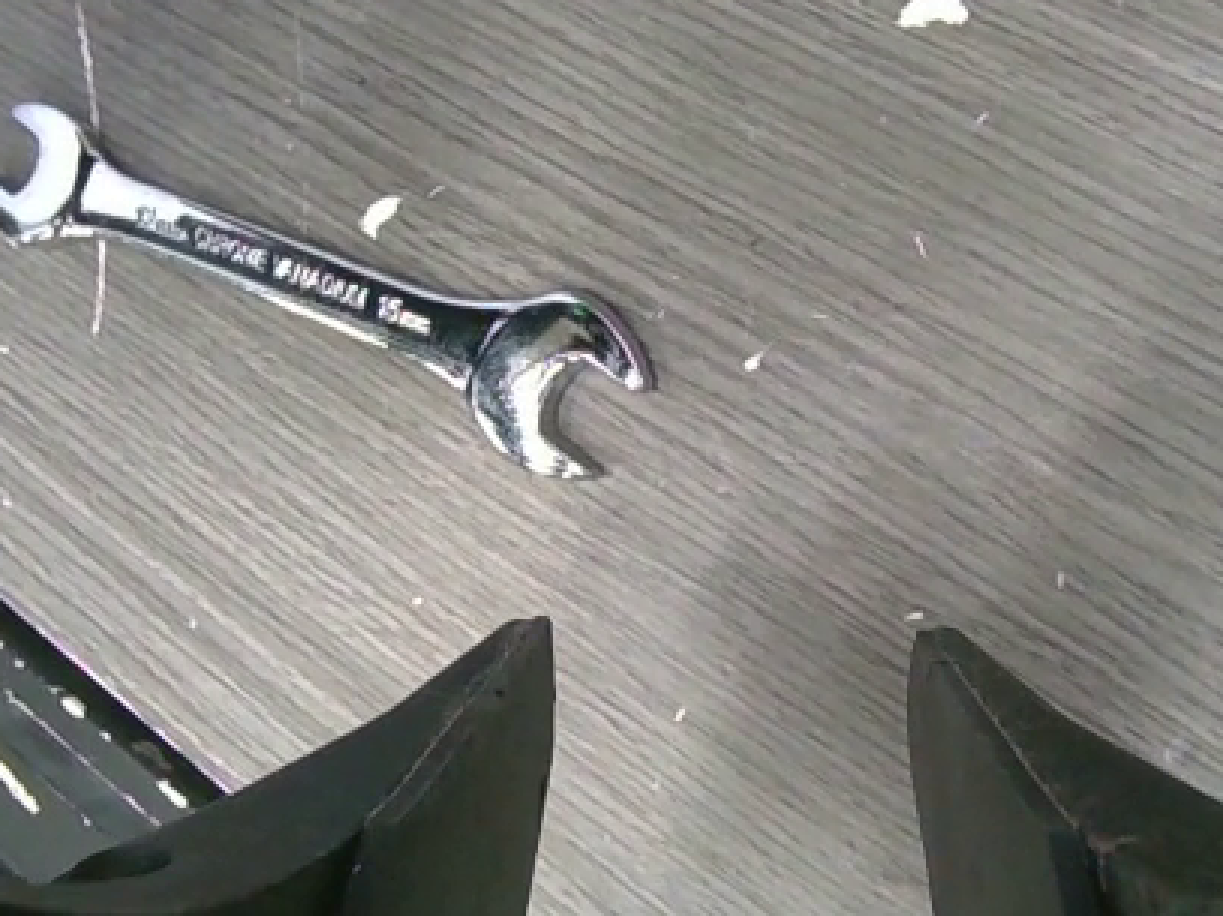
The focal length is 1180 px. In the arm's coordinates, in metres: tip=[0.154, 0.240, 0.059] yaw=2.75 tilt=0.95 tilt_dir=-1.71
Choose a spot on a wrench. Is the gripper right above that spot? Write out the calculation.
Wrench: at (509, 352)
Spot straight below the gripper: (825, 625)
Offset right in the picture ≈ -0.058 m
Offset up in the picture ≈ 0.048 m
Picture right, in the arm's axes = (cos(yaw), sin(yaw)) = (cos(2.75), sin(2.75)) = (-0.924, 0.382)
Picture up, in the arm's axes = (-sin(yaw), cos(yaw)) = (-0.382, -0.924)
Move = offset right × picture right + offset up × picture up = -0.058 × (-0.924, 0.382) + 0.048 × (-0.382, -0.924) = (0.035, -0.067) m
Target = tip + move = (0.154, 0.240) + (0.035, -0.067) = (0.189, 0.173) m
Length of the move = √(0.035² + (-0.067)²) = 0.076 m
Lined up (within 0.02 m)? 0.076 ≥ 0.02, so no
